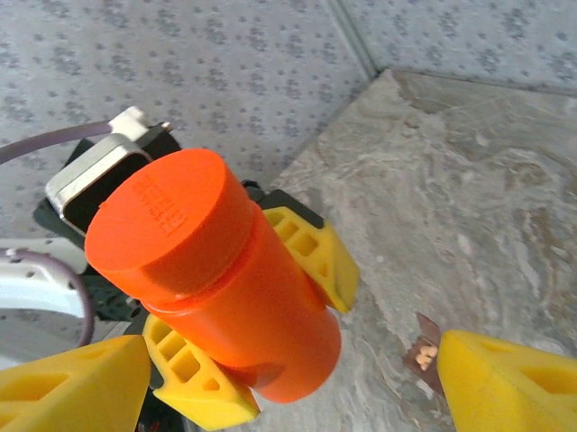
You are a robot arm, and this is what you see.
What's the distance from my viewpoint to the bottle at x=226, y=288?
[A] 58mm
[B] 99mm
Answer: [B]
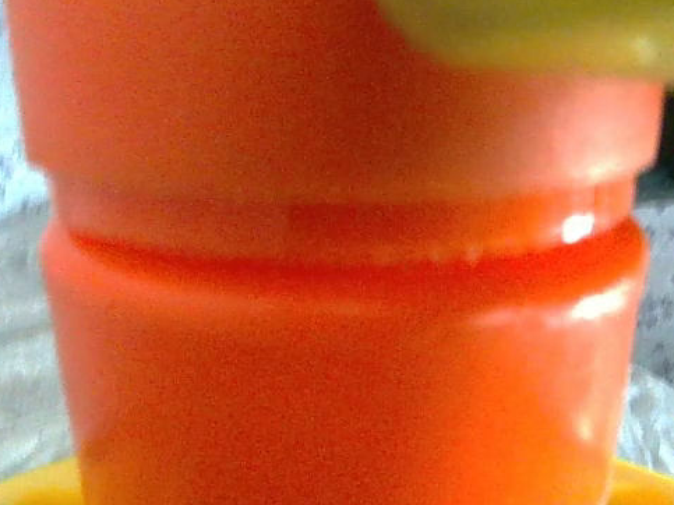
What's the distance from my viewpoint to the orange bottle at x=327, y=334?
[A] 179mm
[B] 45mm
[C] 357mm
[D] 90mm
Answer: [B]
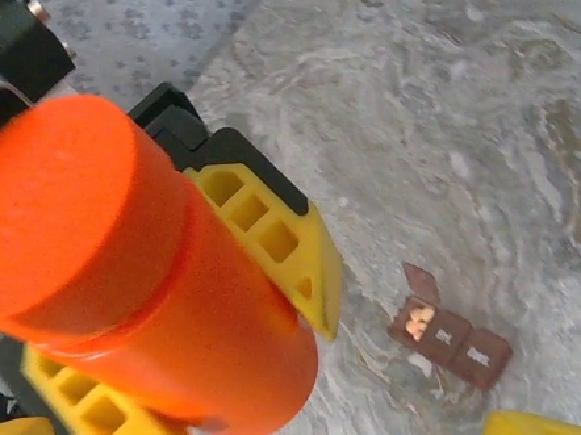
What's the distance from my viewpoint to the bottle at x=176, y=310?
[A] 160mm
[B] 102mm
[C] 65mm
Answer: [B]
